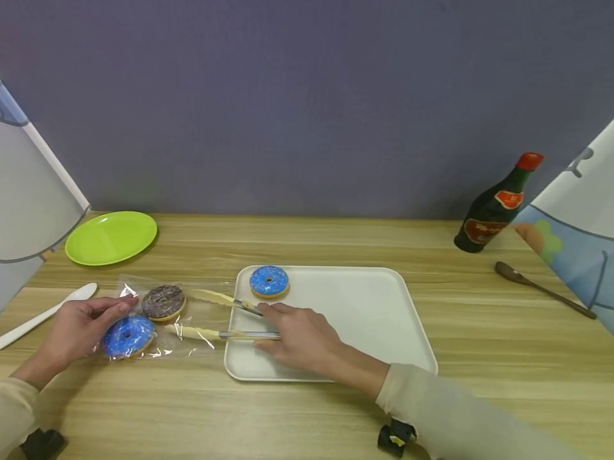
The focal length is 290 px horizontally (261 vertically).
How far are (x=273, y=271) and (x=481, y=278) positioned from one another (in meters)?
0.393

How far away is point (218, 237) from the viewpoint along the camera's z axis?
1.984 feet

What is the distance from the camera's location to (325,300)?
0.506 metres

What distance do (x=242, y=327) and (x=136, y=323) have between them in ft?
0.521

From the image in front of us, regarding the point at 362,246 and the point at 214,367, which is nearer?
the point at 214,367

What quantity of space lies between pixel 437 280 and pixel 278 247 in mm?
309

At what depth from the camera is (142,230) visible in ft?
1.883

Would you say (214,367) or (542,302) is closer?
(214,367)

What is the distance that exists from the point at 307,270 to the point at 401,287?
0.565 ft

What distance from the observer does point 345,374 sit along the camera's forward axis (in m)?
0.349

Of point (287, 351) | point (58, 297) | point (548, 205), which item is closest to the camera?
point (287, 351)

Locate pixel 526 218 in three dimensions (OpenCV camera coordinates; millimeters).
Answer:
(488, -28, 698)

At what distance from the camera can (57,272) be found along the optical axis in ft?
1.635

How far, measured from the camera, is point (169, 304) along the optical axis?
1.461ft

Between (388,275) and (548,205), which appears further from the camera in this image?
(548,205)

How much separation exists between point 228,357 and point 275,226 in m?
0.315

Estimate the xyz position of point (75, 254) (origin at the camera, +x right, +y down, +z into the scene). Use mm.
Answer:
(-447, 53, 515)

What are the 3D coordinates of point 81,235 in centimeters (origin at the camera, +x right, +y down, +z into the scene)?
(-45.6, 1.2, 54.1)

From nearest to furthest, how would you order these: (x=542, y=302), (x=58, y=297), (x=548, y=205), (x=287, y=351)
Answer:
1. (x=287, y=351)
2. (x=58, y=297)
3. (x=542, y=302)
4. (x=548, y=205)

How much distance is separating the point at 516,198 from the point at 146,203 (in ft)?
2.401

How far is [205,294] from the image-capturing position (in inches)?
18.10

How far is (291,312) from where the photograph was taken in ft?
1.277

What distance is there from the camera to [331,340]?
0.373 metres
